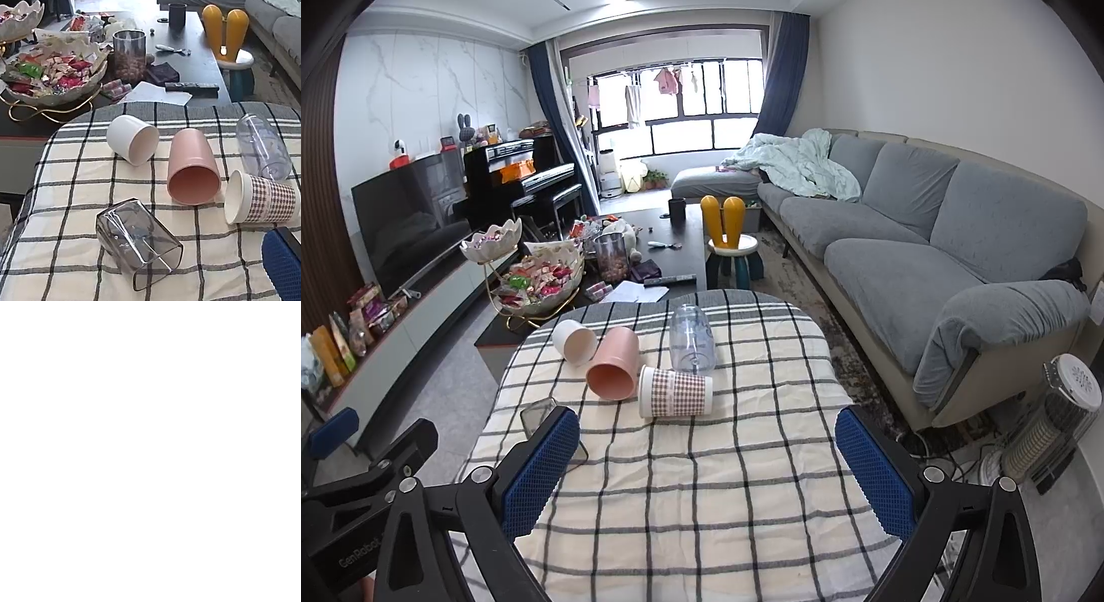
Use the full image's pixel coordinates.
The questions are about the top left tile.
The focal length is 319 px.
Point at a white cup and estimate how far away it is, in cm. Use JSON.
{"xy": [132, 139], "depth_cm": 47.4}
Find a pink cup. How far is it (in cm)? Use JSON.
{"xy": [192, 168], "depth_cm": 44.2}
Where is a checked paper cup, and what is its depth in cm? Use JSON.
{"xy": [261, 198], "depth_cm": 37.1}
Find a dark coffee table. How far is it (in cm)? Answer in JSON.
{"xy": [185, 47], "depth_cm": 122.7}
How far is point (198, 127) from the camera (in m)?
0.592
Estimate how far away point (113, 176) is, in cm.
49.5
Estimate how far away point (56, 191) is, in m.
0.468
